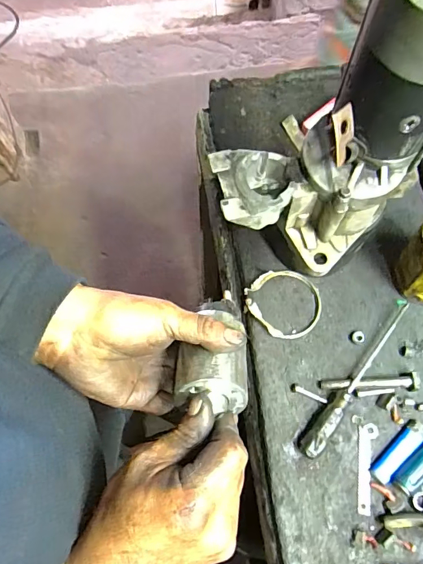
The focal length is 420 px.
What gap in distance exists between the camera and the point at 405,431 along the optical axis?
0.443m

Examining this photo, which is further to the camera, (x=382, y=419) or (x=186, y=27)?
(x=186, y=27)

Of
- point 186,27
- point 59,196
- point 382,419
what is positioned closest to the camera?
point 382,419

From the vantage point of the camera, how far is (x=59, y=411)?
292 millimetres

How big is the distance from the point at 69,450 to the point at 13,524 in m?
0.062

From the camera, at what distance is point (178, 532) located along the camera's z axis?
0.737 ft

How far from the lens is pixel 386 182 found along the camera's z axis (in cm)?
35.7

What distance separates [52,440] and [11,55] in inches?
76.40

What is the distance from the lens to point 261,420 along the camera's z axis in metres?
0.468

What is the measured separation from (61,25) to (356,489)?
8.559 ft

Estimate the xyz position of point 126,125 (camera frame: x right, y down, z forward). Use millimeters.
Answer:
(-280, -521, 1514)

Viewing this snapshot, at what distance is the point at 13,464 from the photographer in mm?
234

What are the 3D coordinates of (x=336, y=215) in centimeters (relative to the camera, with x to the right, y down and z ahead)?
(10.9, -5.6, 36.7)

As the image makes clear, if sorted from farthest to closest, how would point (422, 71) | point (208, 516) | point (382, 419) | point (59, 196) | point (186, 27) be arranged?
point (186, 27) → point (59, 196) → point (382, 419) → point (422, 71) → point (208, 516)

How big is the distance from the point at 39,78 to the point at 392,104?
182.8 cm

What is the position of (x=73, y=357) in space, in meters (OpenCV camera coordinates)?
(-0.095, 0.053, 0.295)

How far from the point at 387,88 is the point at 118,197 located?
1.197 m

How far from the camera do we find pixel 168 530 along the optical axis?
0.225 m

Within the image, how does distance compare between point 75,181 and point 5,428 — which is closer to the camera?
point 5,428

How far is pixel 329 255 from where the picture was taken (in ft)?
1.334

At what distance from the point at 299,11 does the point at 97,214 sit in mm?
1386

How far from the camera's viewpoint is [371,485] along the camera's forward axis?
16.92 inches

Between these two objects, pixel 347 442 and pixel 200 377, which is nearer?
pixel 200 377
